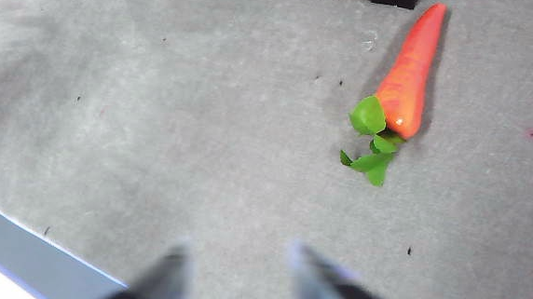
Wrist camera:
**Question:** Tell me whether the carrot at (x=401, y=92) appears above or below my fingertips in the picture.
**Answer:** above

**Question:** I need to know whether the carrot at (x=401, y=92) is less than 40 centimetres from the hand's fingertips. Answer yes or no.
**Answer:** yes

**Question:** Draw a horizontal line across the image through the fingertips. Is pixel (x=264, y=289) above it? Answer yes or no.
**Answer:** no

